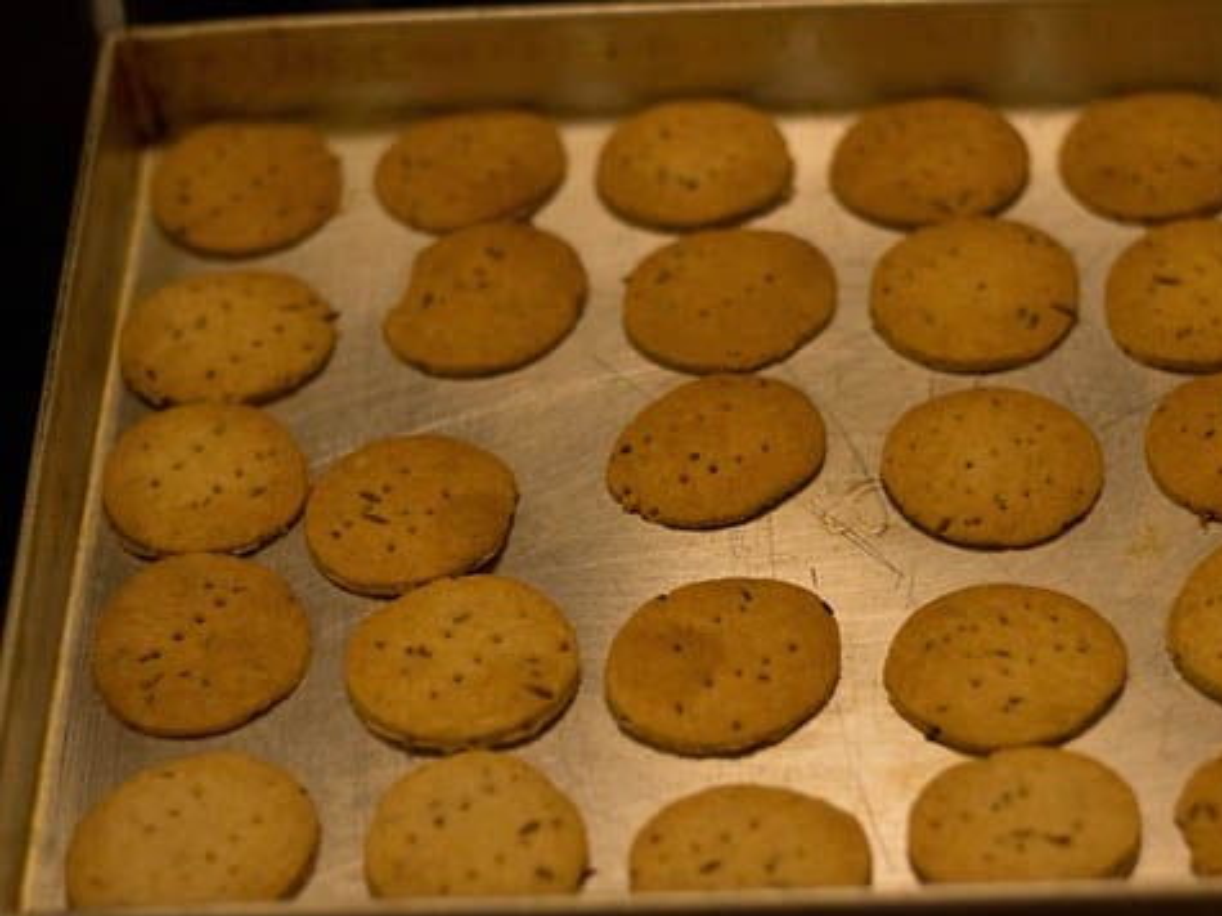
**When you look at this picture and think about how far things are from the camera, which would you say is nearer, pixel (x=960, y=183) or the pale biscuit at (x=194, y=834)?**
The pale biscuit at (x=194, y=834)

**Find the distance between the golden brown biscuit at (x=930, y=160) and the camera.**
About 71.7 centimeters

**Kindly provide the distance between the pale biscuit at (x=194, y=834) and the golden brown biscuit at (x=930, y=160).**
About 24.8 centimeters

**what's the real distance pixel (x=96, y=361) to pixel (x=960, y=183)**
About 21.2 centimeters

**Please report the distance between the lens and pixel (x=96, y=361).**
About 68.6 centimeters

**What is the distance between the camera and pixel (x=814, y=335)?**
About 69.1 centimeters

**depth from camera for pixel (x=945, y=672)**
About 62.3 centimeters

